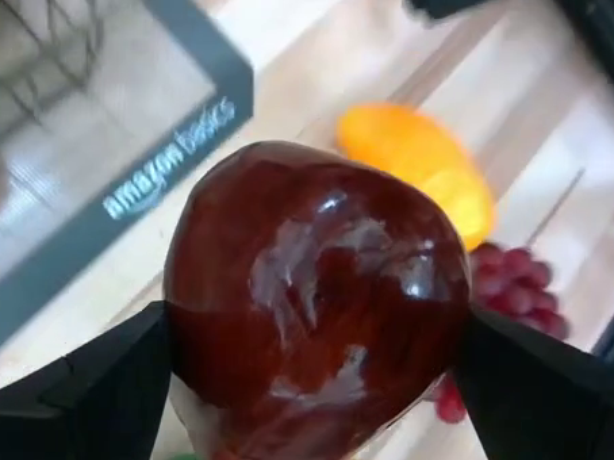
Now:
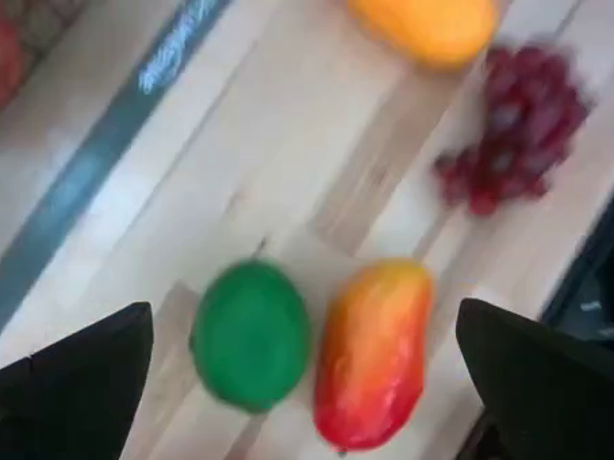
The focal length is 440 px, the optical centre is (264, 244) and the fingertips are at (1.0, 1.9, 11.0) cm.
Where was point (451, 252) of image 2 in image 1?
[408, 445]
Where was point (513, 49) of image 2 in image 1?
[503, 249]
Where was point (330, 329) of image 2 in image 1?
out of view
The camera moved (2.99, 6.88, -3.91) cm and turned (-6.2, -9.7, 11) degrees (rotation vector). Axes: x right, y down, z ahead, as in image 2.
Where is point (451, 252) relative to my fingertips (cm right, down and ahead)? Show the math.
Match in image 1: (408, 445)
Lens distortion: small
Corrected for the turn = (408, 445) rotated by (6.2, 9.7, -11) degrees = (522, 364)
Shift in y = 364 - 252 = 112 px
Pixels from centre = 364 - 244 = 120 px
Depth = (focal length × move down - pixels from centre × move ahead) / shift = (440 × 6.88 - 120 × (-3.91)) / 112 = (3027.2 - (-469.2)) / 112 = 3496.4 / 112 = 31.2 cm
Right of the camera = (x - centre x) × depth / focal length = (451 - 264) × 31.2 / 440 = 13.3 cm
Down from the camera = (y - centre y) × depth / focal length = (252 - 244) × 31.2 / 440 = 0.6 cm
From the fingertips = (right, down, depth) - fingertips = (13.3, 0.6, 31.2) - (1.0, 1.9, 11.0) = (12.3, -1.3, 20.2) cm
Would the fingertips close on that exact spot? no
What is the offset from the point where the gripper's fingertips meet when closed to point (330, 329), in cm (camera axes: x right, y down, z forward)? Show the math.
Match in image 1: out of view, so can't triangulate
Estimated depth ≈ 26.3 cm
Right of the camera = (x - centre x) × depth / focal length = (330 - 264) × 26.3 / 440 = 3.9 cm
Down from the camera = (y - centre y) × depth / focal length = (329 - 244) × 26.3 / 440 = 5.1 cm
From the fingertips = (right, down, depth) - fingertips = (3.9, 5.1, 26.3) - (1.0, 1.9, 11.0) = (2.9, 3.2, 15.3) cm
Would the fingertips close on that exact spot? no
